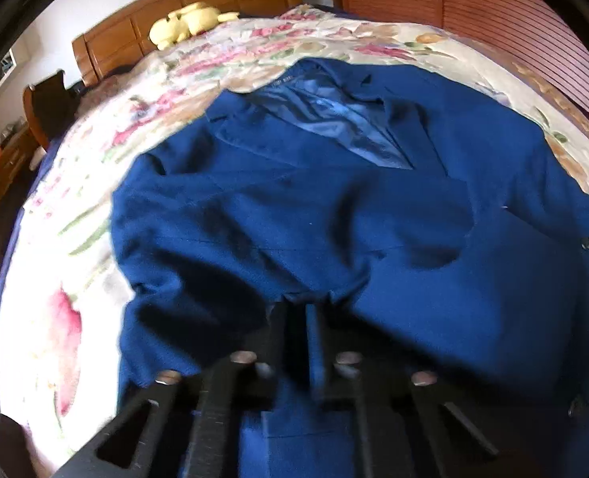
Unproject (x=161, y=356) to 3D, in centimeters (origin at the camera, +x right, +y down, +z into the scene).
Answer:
(-6.3, 5.4, 9.4)

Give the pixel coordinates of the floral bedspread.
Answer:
(64, 282)

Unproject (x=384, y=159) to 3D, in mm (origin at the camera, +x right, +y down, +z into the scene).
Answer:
(71, -64, 179)

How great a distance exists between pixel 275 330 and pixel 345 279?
51 mm

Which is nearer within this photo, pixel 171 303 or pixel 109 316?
pixel 171 303

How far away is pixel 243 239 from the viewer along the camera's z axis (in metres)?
0.137

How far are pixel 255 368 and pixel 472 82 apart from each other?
1.763ft

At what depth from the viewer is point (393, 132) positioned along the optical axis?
19.6cm

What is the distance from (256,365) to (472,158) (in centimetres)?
21.9

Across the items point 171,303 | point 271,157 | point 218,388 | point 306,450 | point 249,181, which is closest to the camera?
point 218,388

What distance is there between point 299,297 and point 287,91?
0.831 feet

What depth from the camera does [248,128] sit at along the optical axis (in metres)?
0.223

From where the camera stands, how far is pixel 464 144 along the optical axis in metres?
0.174

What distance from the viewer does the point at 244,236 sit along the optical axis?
0.138 meters

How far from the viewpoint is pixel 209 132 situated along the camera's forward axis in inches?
9.08

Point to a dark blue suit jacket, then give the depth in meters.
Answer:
[382,221], 0.135 meters

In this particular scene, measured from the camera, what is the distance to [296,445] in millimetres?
79

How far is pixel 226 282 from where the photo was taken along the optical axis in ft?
0.415

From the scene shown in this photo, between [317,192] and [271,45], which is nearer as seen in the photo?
[317,192]
